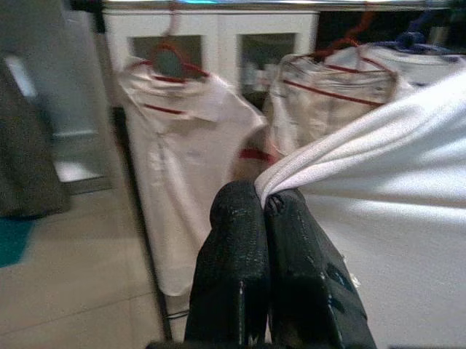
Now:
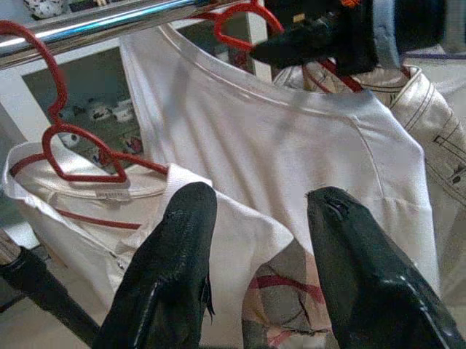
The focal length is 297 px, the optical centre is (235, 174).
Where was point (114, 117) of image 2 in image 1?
hidden
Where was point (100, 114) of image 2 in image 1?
hidden
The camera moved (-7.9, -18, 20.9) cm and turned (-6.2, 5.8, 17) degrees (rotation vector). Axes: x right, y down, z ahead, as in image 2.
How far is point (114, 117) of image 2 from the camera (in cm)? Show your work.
Same point in image 1: hidden, so can't triangulate
Depth: about 84.3 cm
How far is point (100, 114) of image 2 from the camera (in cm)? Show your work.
Same point in image 1: hidden, so can't triangulate
Depth: about 82.1 cm
